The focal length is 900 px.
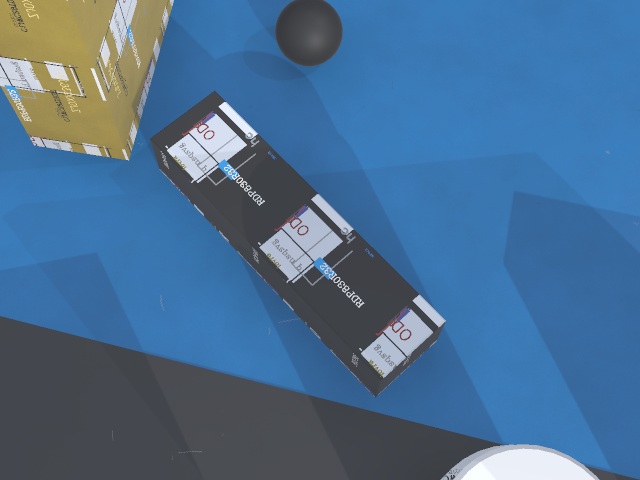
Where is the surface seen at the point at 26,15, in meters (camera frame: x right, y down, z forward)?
(-0.130, -0.099, 0.399)

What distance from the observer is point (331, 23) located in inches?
20.26

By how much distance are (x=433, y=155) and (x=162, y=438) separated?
0.218 meters

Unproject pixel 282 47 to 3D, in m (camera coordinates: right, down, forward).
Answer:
(-0.022, -0.112, 0.523)

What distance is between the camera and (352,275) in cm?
45.2

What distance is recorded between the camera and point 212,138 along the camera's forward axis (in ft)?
1.580

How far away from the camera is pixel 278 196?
46.9 cm

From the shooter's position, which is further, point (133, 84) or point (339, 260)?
point (133, 84)

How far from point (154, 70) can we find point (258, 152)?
10.7 centimetres

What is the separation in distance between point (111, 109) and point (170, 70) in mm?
83

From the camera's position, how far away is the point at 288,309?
0.484 m

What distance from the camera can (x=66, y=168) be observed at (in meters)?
0.515

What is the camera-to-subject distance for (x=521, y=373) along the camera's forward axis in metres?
0.472

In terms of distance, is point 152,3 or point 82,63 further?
point 152,3

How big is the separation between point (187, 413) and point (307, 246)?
105mm

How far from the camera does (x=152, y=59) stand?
53.2cm
